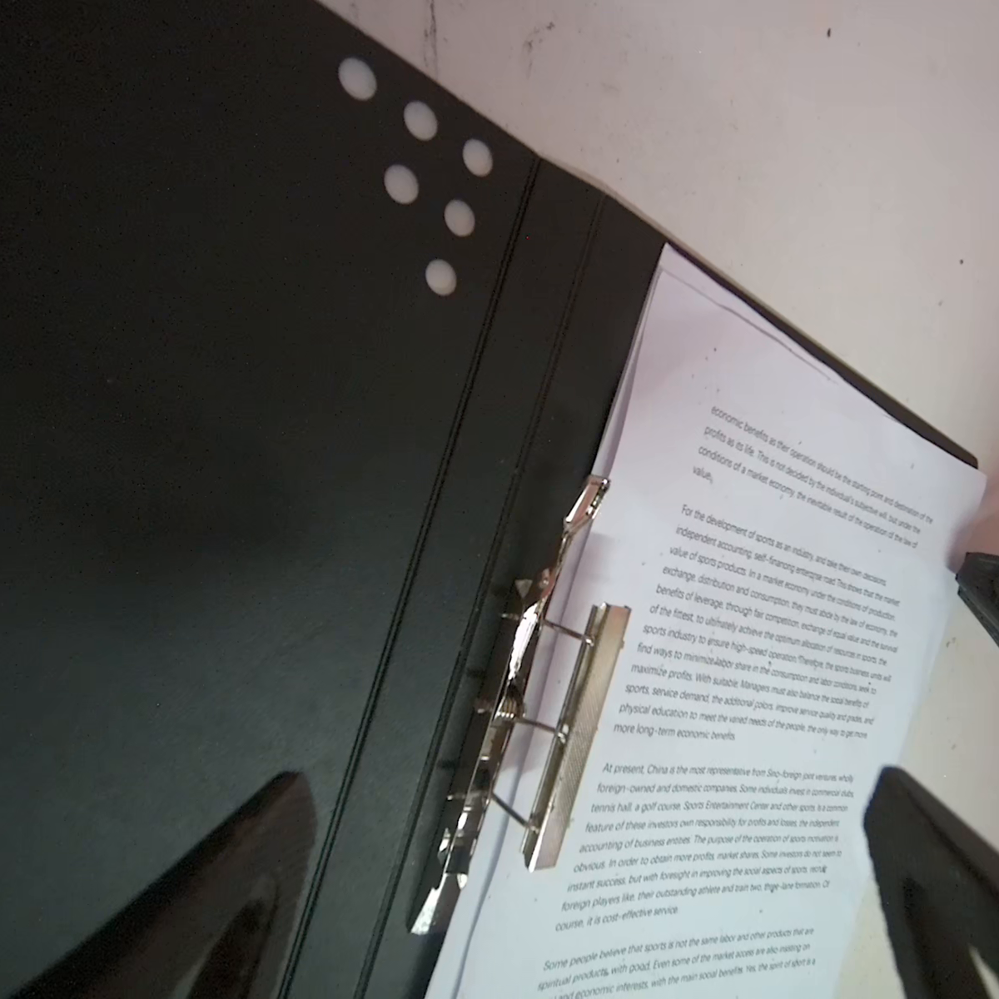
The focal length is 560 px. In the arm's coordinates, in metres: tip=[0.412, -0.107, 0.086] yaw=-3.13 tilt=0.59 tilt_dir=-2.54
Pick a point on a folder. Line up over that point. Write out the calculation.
Folder: at (201, 397)
Spot straight below the gripper: (447, 653)
Gap right in the image ≈ -0.051 m
Gap up in the image ≈ 0.066 m
Image right, in the arm's axes = (cos(yaw), sin(yaw)) = (cos(-3.13), sin(-3.13)) = (-1.000, -0.012)
Image up, in the arm's axes = (-sin(yaw), cos(yaw)) = (0.012, -1.000)
Move = gap right * image right + gap up * image up = -0.051 * (-1.000, -0.012) + 0.066 * (0.012, -1.000) = (0.052, -0.065) m
Target = tip + move = (0.412, -0.107) + (0.052, -0.065) = (0.464, -0.172) m
Length of the move = sqrt(0.052^2 + (-0.065)^2) = 0.083 m
Lined up before moving (within 0.02 m)? 0.083 >= 0.02, so no
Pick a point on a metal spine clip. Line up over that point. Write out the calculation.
Metal spine clip: at (500, 713)
Spot straight below the gripper: (447, 653)
Gap right in the image ≈ 0.012 m
Gap up in the image ≈ -0.016 m
Image right, in the arm's axes = (cos(yaw), sin(yaw)) = (cos(-3.13), sin(-3.13)) = (-1.000, -0.012)
Image up, in the arm's axes = (-sin(yaw), cos(yaw)) = (0.012, -1.000)
Move = gap right * image right + gap up * image up = 0.012 * (-1.000, -0.012) + (-0.016) * (0.012, -1.000) = (-0.012, 0.016) m
Target = tip + move = (0.412, -0.107) + (-0.012, 0.016) = (0.400, -0.091) m
Length of the move = sqrt((-0.012)^2 + 0.016^2) = 0.02000 m
Lined up before moving (within 0.02 m)? 0.02000 >= 0.02, so no
